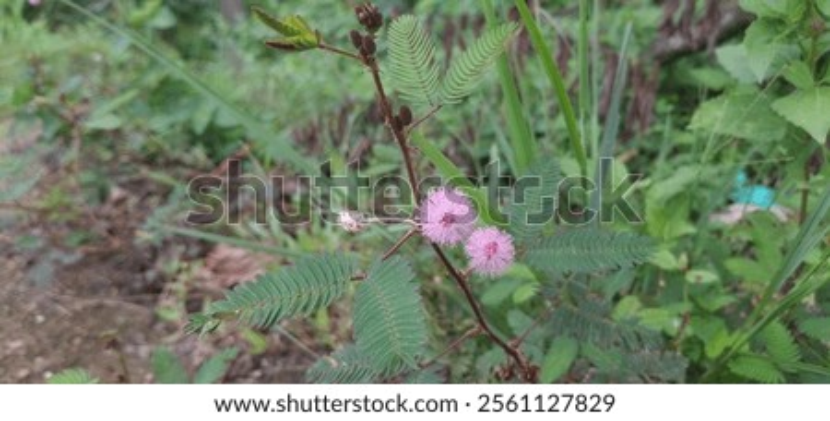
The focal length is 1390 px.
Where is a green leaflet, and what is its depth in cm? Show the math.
Location: (281, 294)
Edges: (187, 327), (353, 268)
Size in pixels = √((353 − 187)² + (327 − 268)²) = 176 px
Real size ≈ 4.8 cm
Depth = focal length × real size / size in pixels = 1390 × 4.8 / 176 = 37.9 cm
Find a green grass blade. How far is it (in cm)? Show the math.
Location: (611, 124)
Edges: (594, 220), (629, 23)
Size in pixels = √((629 − 594)² + (220 − 23)²) = 200 px
Real size ≈ 7.1 cm
Depth = focal length × real size / size in pixels = 1390 × 7.1 / 200 = 49.3 cm
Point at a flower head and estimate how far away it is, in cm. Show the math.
Location: (447, 216)
Edges: (438, 189), (456, 242)
Size in pixels = √((456 − 438)² + (242 − 189)²) = 56 px
Real size ≈ 1.6 cm
Depth = focal length × real size / size in pixels = 1390 × 1.6 / 56 = 39.7 cm
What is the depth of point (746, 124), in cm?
48.7
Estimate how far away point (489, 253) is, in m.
0.389
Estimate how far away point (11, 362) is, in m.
0.596
